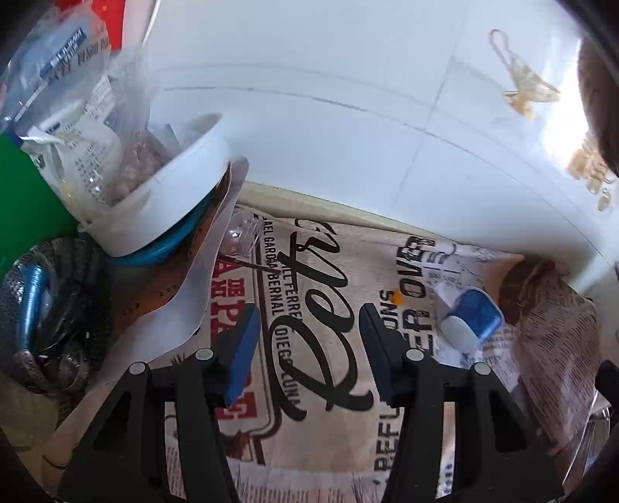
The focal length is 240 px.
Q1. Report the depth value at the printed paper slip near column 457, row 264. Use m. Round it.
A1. Close to 0.26 m.

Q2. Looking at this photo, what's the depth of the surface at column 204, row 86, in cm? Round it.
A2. Depth: 18 cm.

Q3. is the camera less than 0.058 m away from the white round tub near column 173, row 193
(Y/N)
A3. N.

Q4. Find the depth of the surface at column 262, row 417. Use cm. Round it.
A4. 15 cm.

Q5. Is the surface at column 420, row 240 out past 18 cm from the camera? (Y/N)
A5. Y.

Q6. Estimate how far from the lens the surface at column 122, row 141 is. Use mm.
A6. Somewhere near 154 mm.

